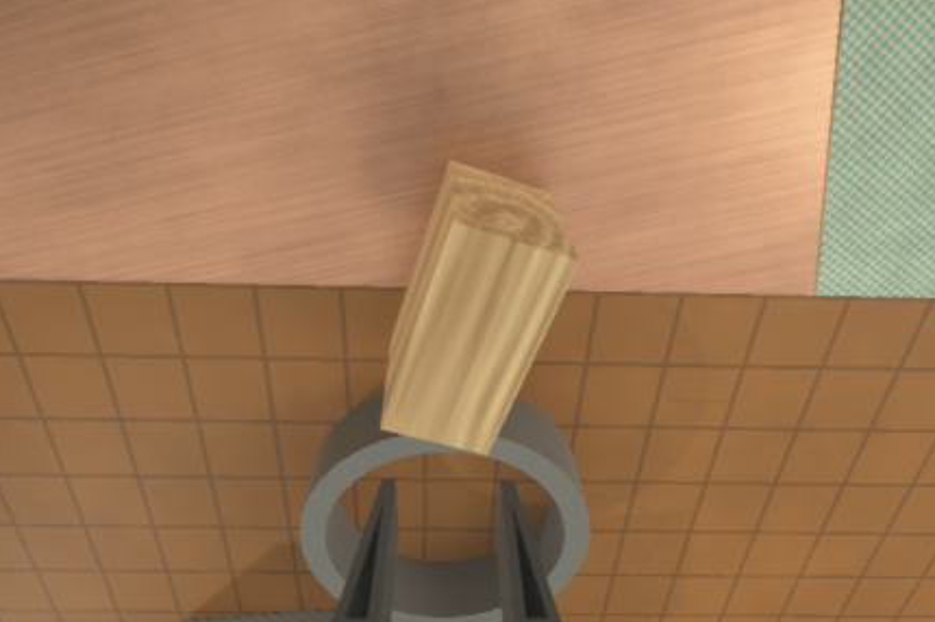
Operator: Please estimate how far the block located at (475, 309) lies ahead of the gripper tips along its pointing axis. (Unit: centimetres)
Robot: That'd be 3.6 centimetres.
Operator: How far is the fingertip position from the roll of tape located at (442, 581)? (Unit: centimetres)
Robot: Around 13.2 centimetres to the roll of tape located at (442, 581).
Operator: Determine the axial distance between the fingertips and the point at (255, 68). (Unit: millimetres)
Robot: 78 millimetres more.
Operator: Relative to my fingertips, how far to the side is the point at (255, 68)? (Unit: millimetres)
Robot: Best guess: 46 millimetres left.
